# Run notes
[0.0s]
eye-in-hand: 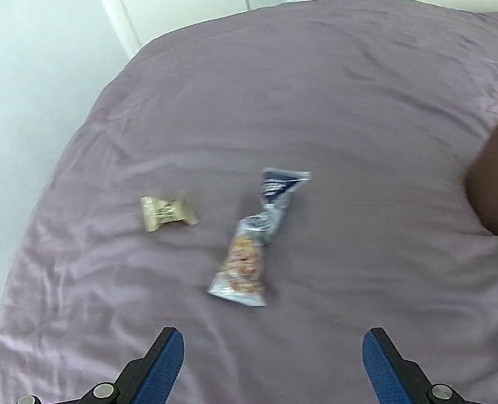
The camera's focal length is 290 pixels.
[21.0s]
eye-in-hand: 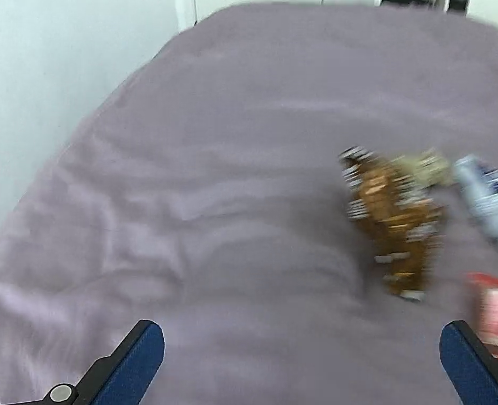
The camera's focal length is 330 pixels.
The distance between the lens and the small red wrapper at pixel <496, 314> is 14 centimeters.
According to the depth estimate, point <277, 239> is 21 centimeters from the camera.
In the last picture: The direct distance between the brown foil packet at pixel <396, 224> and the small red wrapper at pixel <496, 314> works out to 8 centimeters.
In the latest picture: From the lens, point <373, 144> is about 28 centimeters away.
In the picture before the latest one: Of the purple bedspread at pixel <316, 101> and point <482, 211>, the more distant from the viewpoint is the purple bedspread at pixel <316, 101>.
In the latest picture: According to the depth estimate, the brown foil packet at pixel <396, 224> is 17 centimeters from the camera.
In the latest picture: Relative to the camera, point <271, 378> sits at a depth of 15 centimeters.
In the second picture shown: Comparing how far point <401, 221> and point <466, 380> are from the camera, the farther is point <401, 221>.
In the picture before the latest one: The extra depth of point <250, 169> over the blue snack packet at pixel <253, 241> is 8 centimeters.
